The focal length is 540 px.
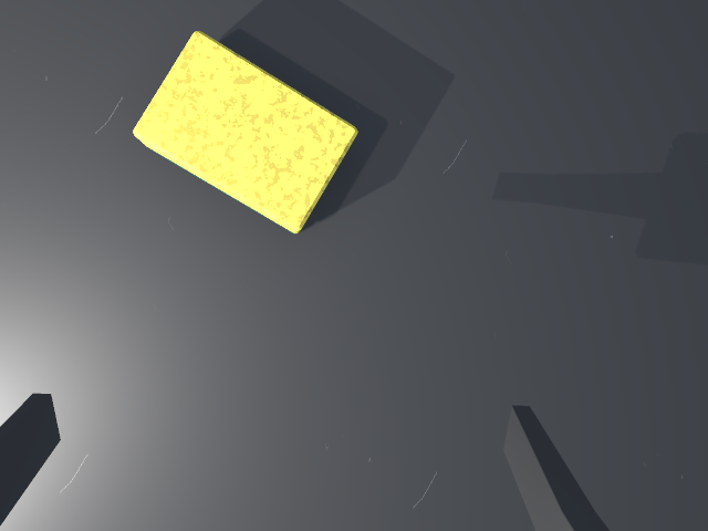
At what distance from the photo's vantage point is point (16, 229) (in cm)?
32.8

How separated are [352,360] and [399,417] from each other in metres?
0.050

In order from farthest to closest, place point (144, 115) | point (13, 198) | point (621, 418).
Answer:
point (621, 418)
point (13, 198)
point (144, 115)

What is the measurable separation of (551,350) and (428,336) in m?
0.087

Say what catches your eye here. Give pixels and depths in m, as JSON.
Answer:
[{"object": "sponge", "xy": [245, 132], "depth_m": 0.314}]

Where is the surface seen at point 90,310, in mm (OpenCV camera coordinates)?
(-164, 28, 333)

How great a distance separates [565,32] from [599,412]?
0.263m

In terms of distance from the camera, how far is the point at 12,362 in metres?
0.327

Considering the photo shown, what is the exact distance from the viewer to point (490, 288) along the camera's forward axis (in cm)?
36.7

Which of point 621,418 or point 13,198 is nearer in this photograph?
point 13,198

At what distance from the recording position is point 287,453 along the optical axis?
349 mm

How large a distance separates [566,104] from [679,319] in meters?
0.171

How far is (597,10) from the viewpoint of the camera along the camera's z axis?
37.8cm

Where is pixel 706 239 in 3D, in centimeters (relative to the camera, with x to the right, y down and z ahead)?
(25.0, -1.8, 38.8)

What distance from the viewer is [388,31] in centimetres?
35.9

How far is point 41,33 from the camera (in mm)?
330

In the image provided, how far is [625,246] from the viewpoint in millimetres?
380

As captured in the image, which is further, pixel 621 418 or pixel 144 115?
pixel 621 418
